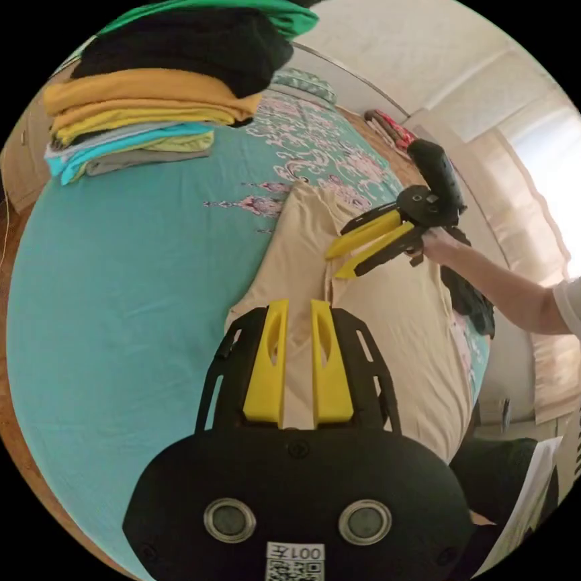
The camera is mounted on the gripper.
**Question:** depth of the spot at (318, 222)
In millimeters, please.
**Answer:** Roughly 350 mm

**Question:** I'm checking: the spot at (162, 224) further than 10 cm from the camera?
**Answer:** Yes

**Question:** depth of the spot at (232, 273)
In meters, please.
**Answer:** Roughly 0.24 m

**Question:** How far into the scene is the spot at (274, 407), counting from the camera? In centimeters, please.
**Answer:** Roughly 6 cm

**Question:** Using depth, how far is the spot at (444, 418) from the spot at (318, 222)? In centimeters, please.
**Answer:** Roughly 52 cm

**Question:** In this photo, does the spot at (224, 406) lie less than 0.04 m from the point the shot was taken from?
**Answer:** No

